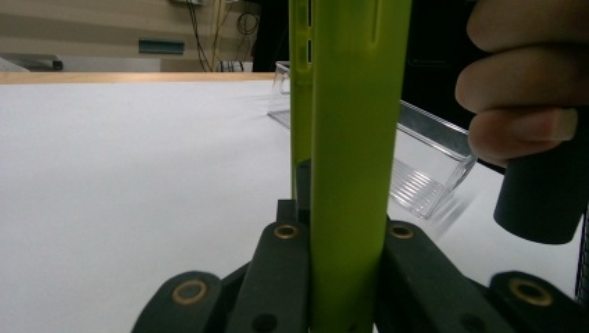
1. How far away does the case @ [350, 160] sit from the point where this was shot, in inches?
2.3
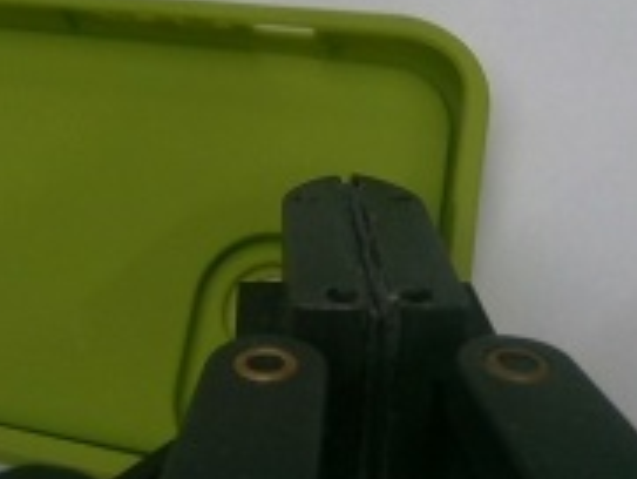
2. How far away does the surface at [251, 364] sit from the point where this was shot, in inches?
2.7
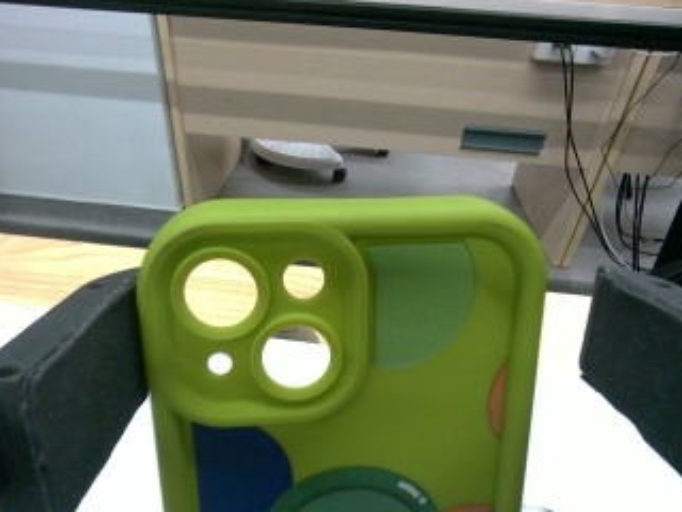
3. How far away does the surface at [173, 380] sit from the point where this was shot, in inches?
3.4
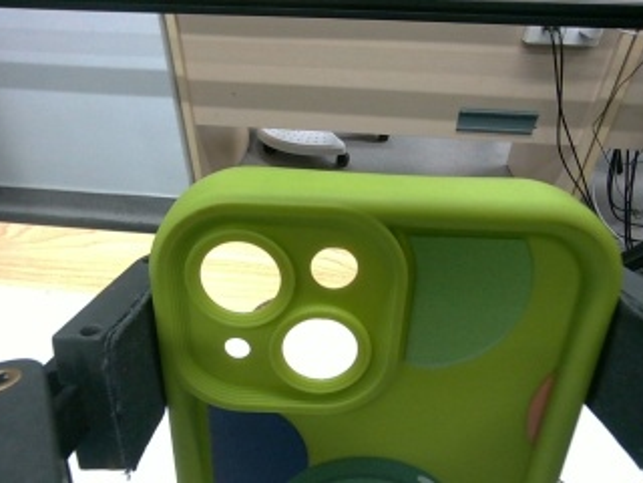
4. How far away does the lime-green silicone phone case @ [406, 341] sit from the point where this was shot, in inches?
3.1
